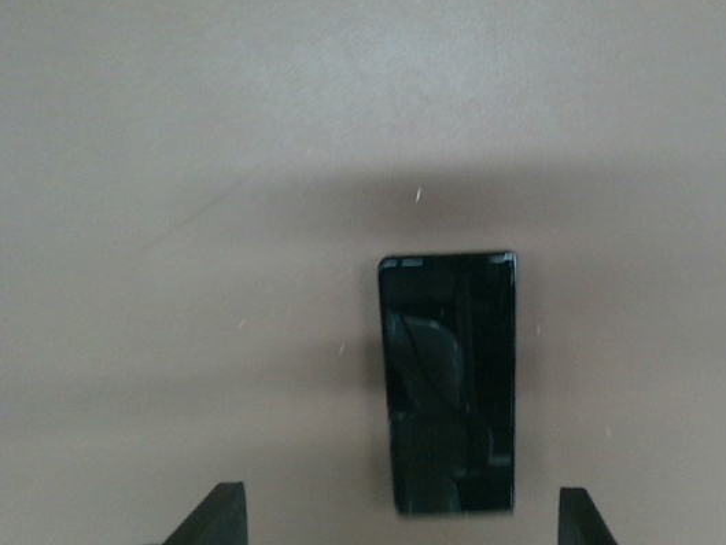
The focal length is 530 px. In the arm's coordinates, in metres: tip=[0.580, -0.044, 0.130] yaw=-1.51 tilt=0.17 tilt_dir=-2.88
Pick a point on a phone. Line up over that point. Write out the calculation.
Phone: pixel (448, 380)
Going straight down, the gripper lands at: (411, 355)
Error right in the picture: about 0.019 m
Error up in the picture: about -0.015 m
Picture right, in the arm's axes = (cos(yaw), sin(yaw)) = (cos(-1.51), sin(-1.51)) = (0.061, -0.998)
Picture up, in the arm's axes = (-sin(yaw), cos(yaw)) = (0.998, 0.061)
Move = error right * picture right + error up * picture up = 0.019 * (0.061, -0.998) + (-0.015) * (0.998, 0.061) = (-0.014, -0.020) m
Goal = tip + move = (0.580, -0.044) + (-0.014, -0.020) = (0.566, -0.064) m
Length of the move = sqrt((-0.014)^2 + (-0.020)^2) = 0.024 m
Lined up to begin with (within 0.02 m)? 0.024 >= 0.02, so no
